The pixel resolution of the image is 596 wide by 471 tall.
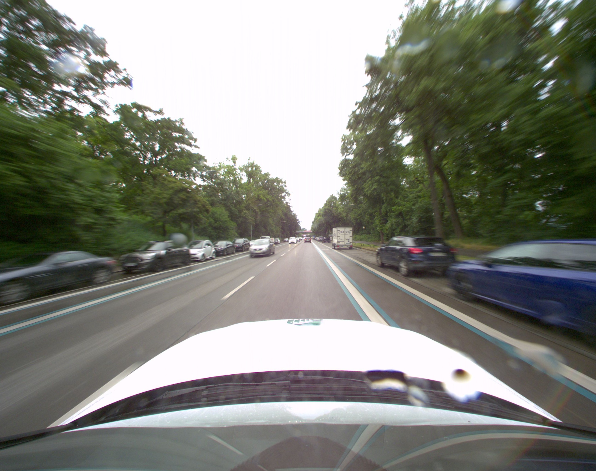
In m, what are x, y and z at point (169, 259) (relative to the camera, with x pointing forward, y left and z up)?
(12.19, 7.26, -1.35)

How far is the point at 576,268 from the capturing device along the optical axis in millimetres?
3089

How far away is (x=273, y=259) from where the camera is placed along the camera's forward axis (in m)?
15.0

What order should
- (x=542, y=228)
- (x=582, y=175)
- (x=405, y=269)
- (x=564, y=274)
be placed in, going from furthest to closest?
(x=542, y=228) > (x=582, y=175) > (x=405, y=269) > (x=564, y=274)

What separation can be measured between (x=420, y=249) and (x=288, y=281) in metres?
4.71

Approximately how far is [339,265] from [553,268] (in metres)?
8.45

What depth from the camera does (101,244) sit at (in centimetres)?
1308

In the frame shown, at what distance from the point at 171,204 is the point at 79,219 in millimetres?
8519

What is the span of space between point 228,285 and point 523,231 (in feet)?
53.8

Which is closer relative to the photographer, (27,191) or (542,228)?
(27,191)

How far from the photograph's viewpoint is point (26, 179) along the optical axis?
806cm

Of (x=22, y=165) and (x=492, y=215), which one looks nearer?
(x=22, y=165)

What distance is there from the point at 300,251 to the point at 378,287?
54.1 ft

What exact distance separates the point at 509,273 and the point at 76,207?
51.5ft

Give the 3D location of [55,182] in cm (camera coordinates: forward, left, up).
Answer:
(1011, 1118, 230)

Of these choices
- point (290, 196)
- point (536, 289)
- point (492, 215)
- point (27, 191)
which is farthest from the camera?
point (290, 196)

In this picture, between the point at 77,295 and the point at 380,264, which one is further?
the point at 380,264

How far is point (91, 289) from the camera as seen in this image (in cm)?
710

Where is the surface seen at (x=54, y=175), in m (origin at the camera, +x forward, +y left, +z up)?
(8.52, 9.47, 2.19)

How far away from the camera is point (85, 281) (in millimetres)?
7818

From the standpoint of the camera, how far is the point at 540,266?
11.5 ft

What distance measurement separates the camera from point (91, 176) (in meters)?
13.0

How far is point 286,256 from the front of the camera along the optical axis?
17.3 m
